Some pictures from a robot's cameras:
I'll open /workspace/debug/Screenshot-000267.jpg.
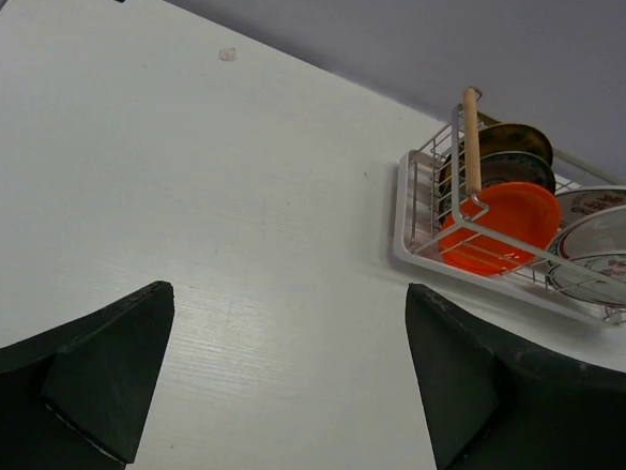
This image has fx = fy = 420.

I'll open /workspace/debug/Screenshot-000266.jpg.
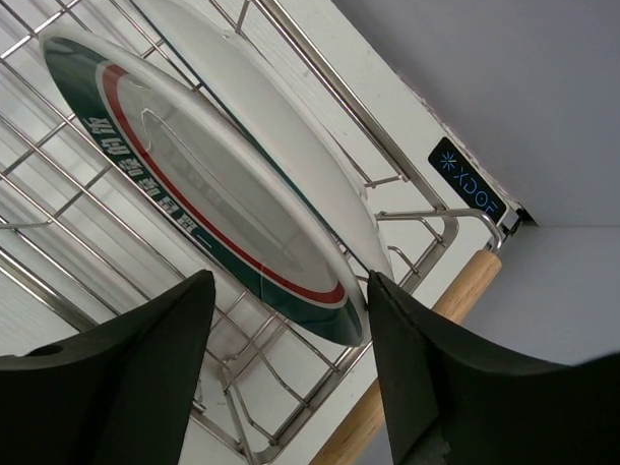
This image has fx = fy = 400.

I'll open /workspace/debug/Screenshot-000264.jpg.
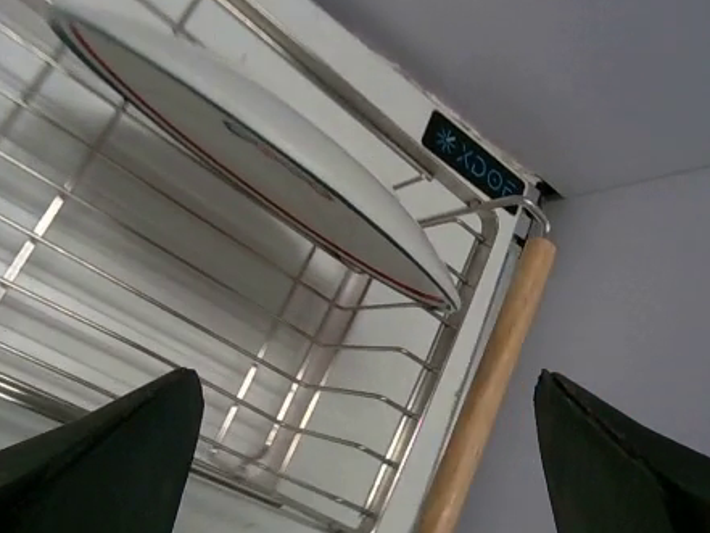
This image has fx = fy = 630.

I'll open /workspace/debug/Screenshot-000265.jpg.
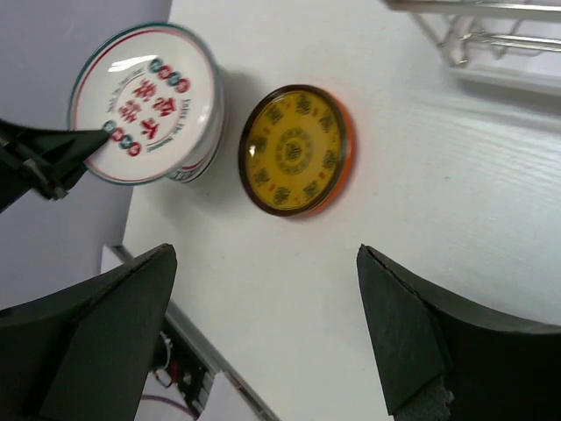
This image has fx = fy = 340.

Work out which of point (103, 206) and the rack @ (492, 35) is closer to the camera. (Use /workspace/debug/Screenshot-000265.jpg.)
the rack @ (492, 35)
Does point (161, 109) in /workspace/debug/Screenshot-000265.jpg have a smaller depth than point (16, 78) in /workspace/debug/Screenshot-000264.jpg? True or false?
false
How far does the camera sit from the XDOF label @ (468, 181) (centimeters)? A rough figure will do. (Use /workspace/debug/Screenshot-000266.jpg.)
about 42 centimetres
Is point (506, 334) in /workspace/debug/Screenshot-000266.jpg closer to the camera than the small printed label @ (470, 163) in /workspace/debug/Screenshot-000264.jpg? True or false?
true
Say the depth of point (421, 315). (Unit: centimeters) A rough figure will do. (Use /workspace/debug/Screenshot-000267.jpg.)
about 13 centimetres
